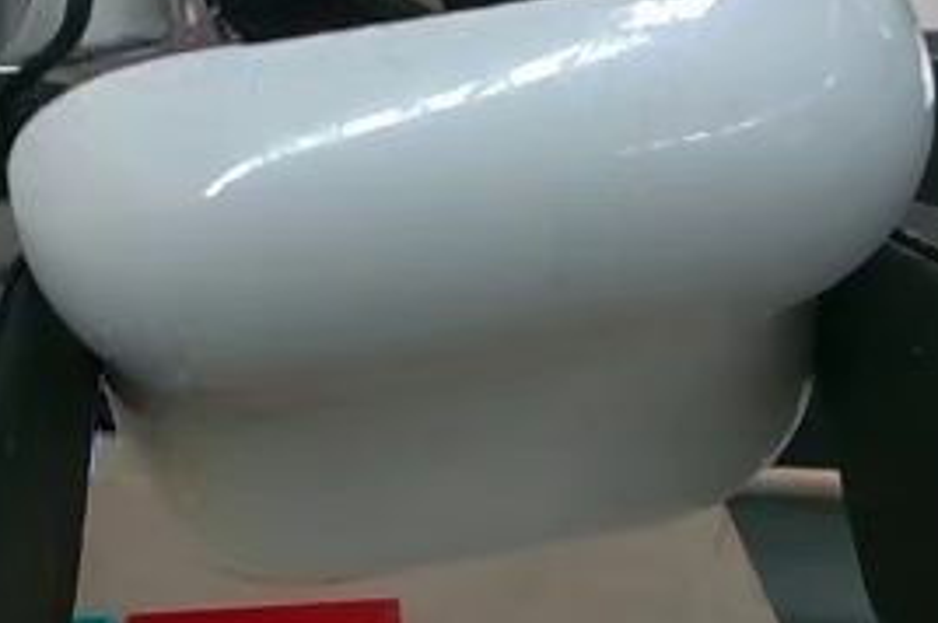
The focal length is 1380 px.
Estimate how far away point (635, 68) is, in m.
0.075
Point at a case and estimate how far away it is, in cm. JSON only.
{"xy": [495, 239], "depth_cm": 7.6}
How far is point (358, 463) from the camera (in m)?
0.093
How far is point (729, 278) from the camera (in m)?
0.078
